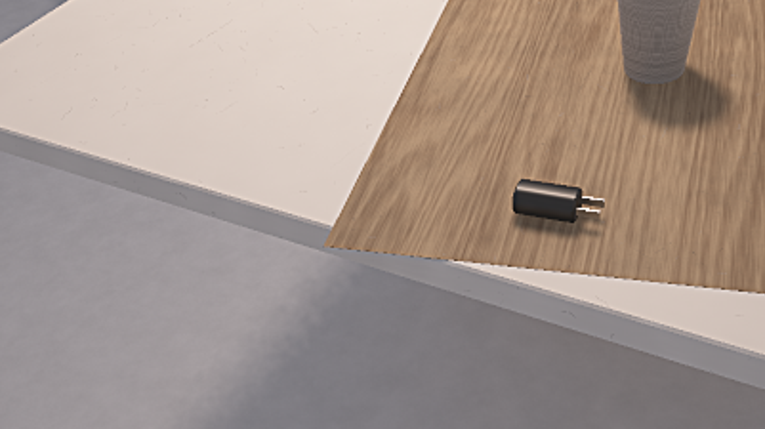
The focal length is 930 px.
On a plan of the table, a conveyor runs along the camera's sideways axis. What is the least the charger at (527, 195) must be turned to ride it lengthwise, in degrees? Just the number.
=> 24
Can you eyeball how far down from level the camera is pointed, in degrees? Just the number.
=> 39
